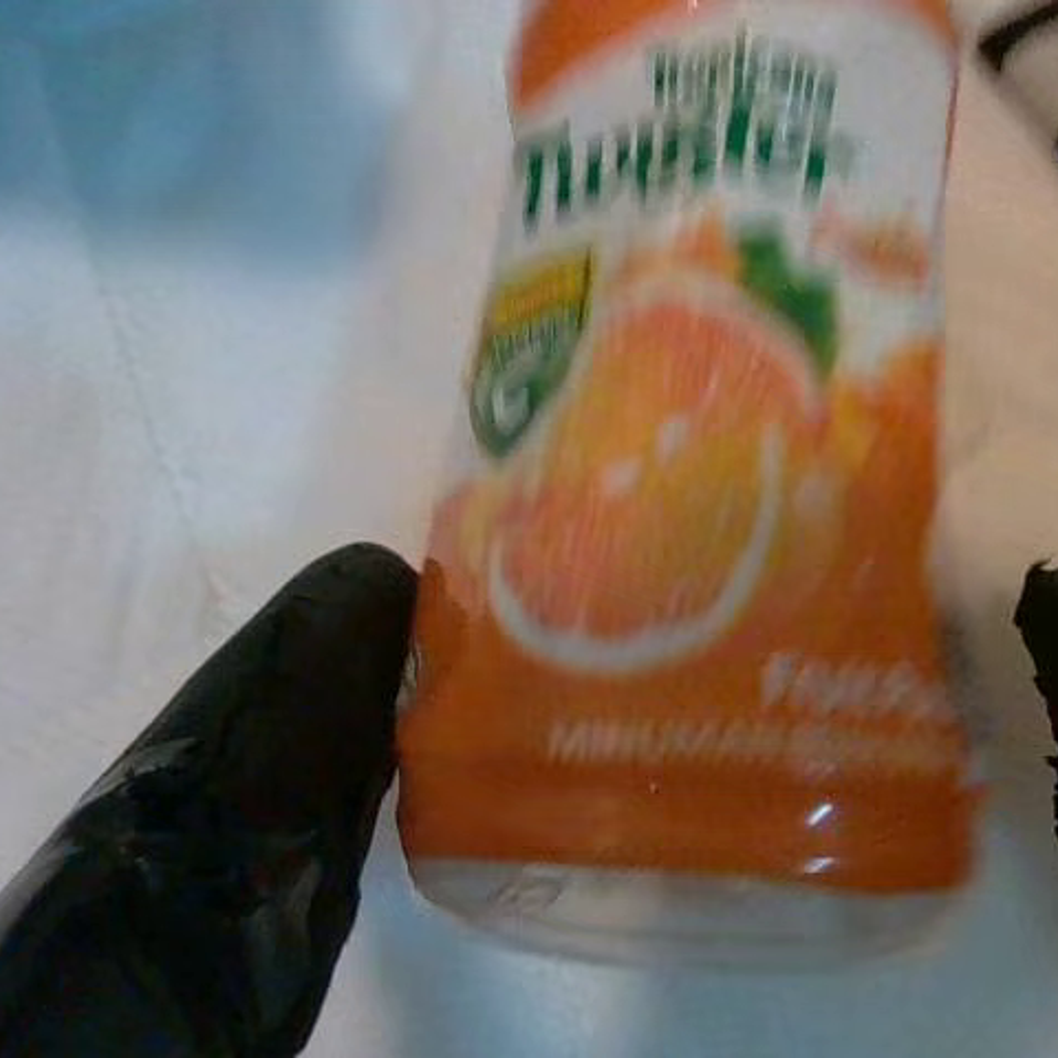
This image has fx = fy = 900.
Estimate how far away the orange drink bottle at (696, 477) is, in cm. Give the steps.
True span ≈ 4.6 cm
Edge pixels: (450, 477), (937, 477)
Span in pixels = 937 - 450 = 487 px
Distance = focal length · true span / span in pixels = 900 · 4.6 / 487 = 8.5 cm
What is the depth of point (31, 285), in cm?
13.0
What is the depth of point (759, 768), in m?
0.070
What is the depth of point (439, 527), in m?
0.087
